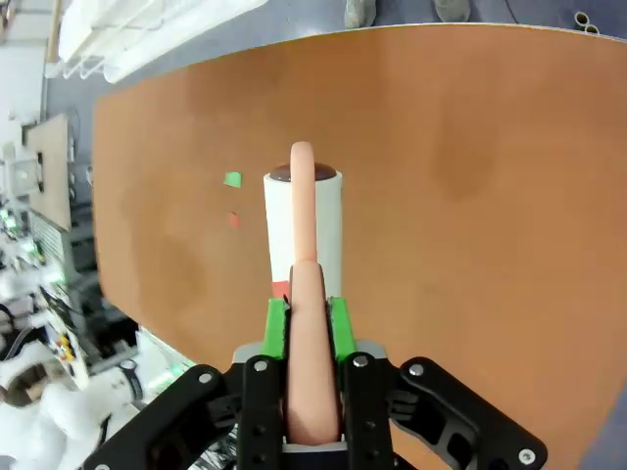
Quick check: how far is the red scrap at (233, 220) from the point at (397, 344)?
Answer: 0.305 metres
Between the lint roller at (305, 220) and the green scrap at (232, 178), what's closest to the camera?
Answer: the lint roller
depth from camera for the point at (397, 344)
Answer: 0.416 metres
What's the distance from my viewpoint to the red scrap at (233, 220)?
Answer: 0.541 metres
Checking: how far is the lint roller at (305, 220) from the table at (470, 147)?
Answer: 0.247 metres
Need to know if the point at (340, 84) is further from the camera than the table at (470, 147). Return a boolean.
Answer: true
